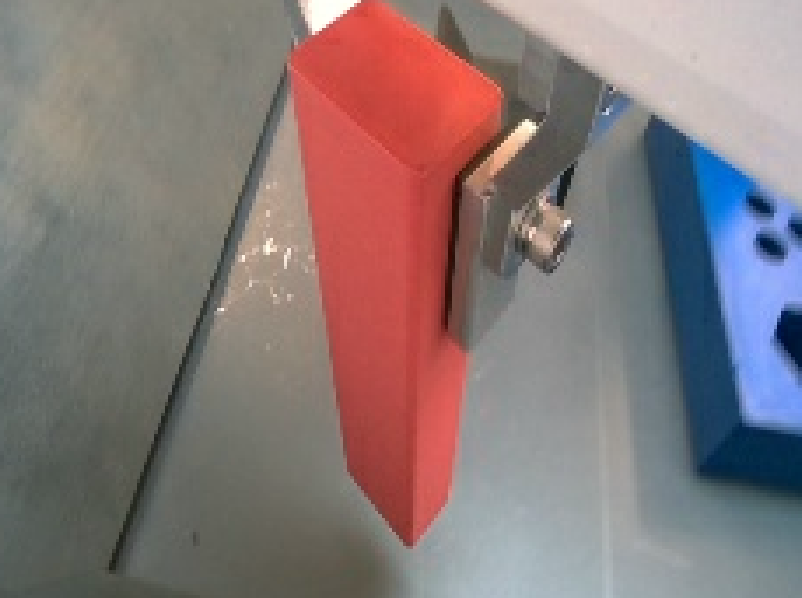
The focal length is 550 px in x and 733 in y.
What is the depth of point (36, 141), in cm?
28.3
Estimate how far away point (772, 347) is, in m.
0.293
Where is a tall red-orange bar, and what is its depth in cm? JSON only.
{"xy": [386, 117], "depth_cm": 10.9}
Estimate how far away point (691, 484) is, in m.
0.312
